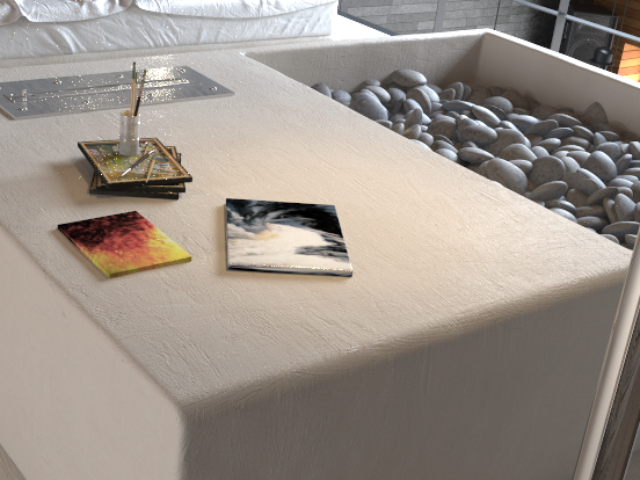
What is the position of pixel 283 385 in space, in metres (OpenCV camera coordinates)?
(-0.06, 0.25, 1.79)

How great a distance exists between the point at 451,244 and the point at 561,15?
3623mm

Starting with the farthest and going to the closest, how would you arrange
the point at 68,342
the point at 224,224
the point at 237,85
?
the point at 237,85 → the point at 224,224 → the point at 68,342

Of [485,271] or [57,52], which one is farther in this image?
[57,52]

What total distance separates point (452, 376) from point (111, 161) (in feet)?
3.27

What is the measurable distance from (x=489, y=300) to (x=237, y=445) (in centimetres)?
65

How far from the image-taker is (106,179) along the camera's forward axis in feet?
7.81

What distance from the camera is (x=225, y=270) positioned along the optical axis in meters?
2.12

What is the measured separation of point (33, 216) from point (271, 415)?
0.80 metres

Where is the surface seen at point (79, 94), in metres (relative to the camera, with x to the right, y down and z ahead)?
(-0.71, -0.43, 3.00)

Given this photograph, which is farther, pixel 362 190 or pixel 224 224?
pixel 362 190

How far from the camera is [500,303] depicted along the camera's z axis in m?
2.13

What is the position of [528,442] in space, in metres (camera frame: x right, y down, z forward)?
(0.47, 0.46, 2.35)

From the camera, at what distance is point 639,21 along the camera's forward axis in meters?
10.5

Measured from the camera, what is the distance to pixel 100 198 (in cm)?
237

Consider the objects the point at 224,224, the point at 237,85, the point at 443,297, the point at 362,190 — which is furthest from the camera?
the point at 237,85

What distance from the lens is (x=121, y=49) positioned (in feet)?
13.2

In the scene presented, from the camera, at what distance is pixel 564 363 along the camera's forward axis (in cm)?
231

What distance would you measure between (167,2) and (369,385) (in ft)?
8.37

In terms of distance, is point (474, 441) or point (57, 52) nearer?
point (474, 441)

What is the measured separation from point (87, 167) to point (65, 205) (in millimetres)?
245

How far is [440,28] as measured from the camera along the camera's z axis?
6.42 m

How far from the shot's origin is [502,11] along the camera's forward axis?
10.1m
